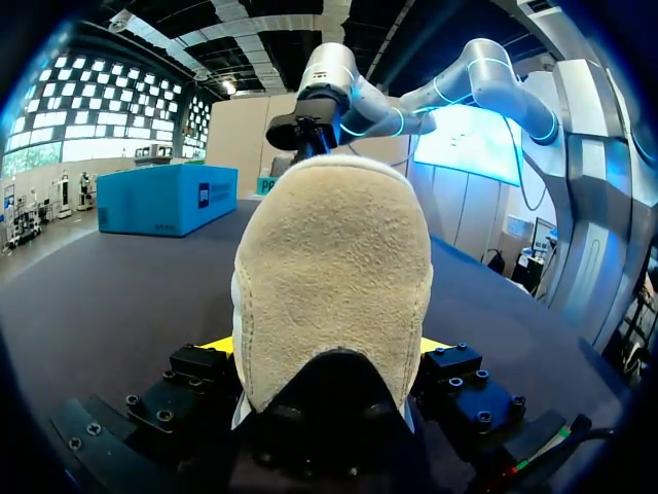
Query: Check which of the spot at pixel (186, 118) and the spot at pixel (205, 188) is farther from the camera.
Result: the spot at pixel (186, 118)
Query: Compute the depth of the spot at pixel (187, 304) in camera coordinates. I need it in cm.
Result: roughly 17 centimetres
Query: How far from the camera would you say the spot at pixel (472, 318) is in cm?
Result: roughly 20 centimetres
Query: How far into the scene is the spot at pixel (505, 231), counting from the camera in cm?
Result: roughly 223 centimetres
